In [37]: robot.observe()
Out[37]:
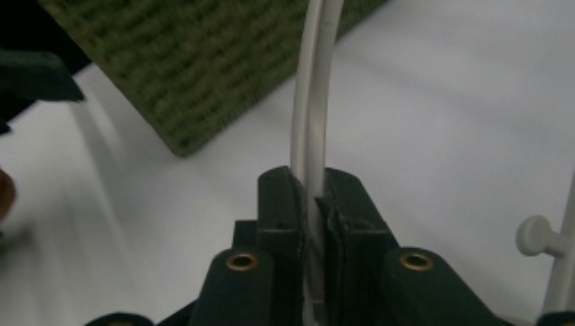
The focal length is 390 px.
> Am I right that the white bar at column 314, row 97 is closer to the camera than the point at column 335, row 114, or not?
yes
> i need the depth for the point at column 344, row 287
approx. 2.9 inches
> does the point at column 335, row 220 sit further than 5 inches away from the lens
no
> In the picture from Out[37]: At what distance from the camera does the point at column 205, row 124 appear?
approx. 9.8 inches
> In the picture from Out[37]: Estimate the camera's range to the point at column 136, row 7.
approx. 7.8 inches
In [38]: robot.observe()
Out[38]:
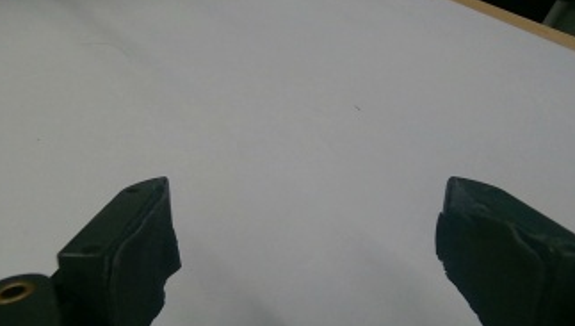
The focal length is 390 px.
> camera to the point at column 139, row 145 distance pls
approx. 7.3 inches
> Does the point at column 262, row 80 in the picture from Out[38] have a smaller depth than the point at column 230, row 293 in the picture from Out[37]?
no
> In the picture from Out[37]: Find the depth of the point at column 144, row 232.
approx. 8.8 inches
